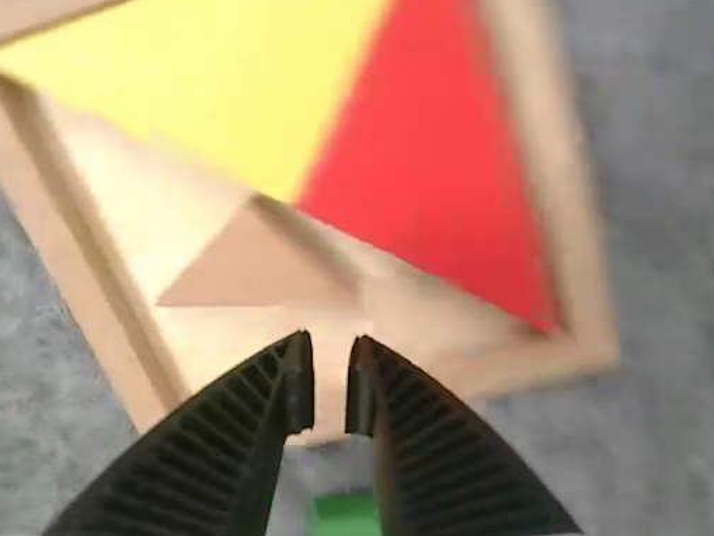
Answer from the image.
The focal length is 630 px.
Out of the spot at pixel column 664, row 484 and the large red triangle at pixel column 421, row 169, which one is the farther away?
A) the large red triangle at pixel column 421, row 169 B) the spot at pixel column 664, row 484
B

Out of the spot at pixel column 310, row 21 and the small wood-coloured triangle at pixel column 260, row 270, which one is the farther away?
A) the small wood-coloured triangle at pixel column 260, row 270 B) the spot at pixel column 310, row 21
A

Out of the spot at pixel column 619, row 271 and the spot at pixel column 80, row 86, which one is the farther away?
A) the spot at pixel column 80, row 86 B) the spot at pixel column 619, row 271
B

